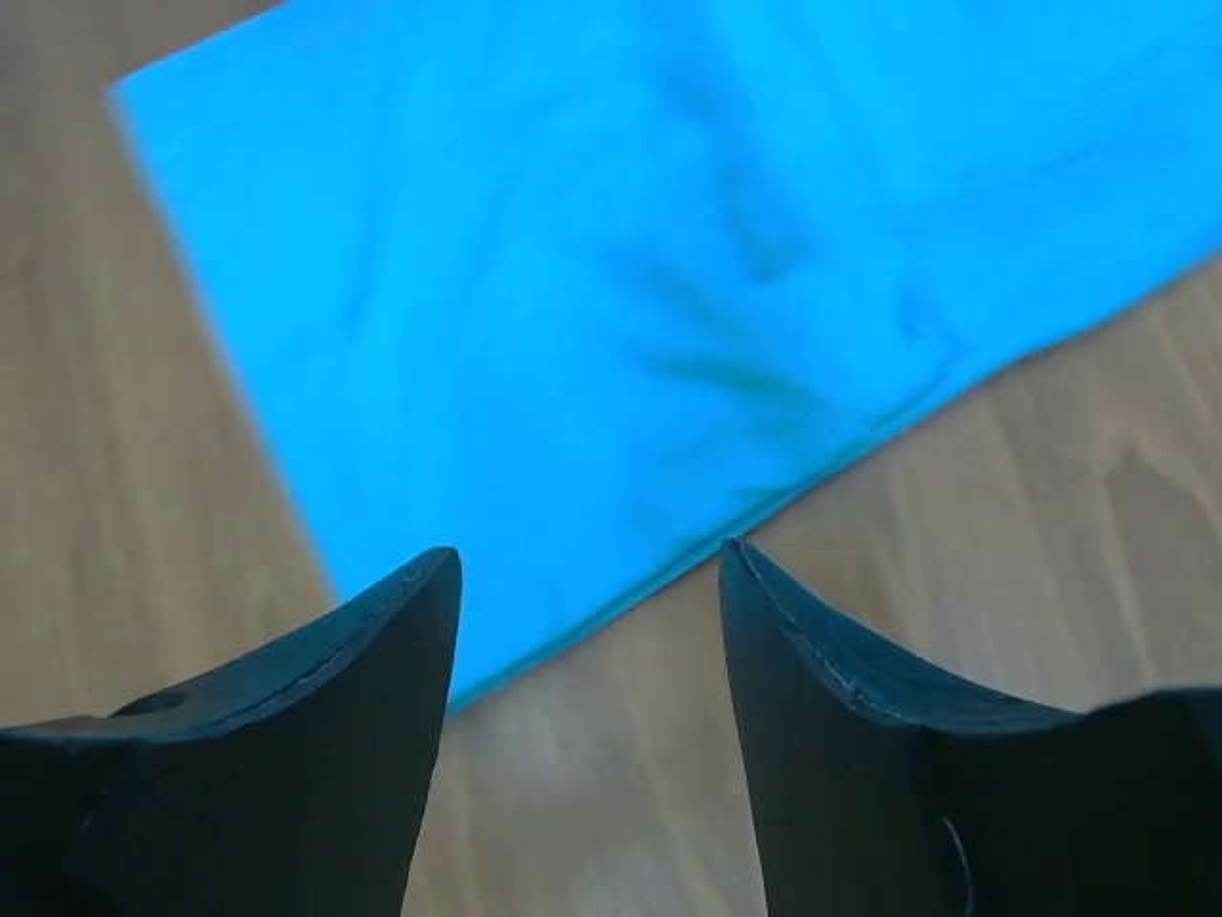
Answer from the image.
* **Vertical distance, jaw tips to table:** 91 mm
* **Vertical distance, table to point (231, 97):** 0 mm
